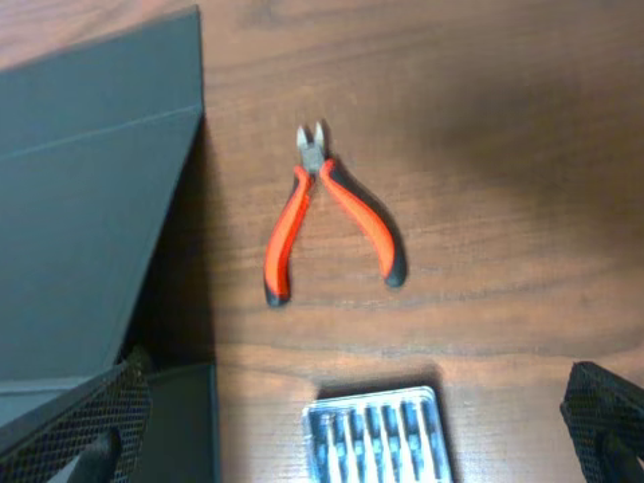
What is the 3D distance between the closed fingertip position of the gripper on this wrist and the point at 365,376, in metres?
0.147

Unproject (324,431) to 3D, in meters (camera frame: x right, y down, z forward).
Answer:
(0.001, 0.101, 0.232)

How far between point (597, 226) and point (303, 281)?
0.514ft

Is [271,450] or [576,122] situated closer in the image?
[576,122]

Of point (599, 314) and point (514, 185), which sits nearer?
point (599, 314)

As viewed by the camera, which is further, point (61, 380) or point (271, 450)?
point (271, 450)

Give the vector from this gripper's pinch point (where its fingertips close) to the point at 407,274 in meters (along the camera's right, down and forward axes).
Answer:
(0.040, -0.017, 0.138)

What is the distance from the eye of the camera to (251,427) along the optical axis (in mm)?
255

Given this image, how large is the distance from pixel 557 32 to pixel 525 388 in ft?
0.607

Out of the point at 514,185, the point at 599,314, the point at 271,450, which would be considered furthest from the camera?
the point at 271,450

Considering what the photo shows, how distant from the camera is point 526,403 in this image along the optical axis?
206 millimetres

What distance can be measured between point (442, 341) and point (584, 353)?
2.65 inches

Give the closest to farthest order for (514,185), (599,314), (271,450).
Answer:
(599,314) < (514,185) < (271,450)

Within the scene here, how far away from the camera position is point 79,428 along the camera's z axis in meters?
0.075

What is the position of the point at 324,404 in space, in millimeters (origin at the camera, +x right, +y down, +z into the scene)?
(1, 87, 232)

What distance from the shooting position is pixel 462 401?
0.710 feet

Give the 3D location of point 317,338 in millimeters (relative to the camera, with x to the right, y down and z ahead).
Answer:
(-2, 55, 247)

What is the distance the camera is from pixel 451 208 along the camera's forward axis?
0.229m

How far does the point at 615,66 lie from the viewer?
0.684ft

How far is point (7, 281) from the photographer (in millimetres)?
261

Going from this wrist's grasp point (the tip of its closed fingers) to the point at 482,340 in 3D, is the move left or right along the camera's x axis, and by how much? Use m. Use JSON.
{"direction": "right", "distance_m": 0.075}

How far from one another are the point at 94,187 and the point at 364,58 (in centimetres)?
18.8

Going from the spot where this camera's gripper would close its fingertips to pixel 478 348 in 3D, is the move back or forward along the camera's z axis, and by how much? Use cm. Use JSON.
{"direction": "forward", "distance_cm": 12.2}

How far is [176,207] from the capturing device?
29.2 centimetres

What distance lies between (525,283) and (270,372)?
149 mm

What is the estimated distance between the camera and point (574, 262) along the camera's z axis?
0.673 feet

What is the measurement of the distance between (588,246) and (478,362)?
7.9cm
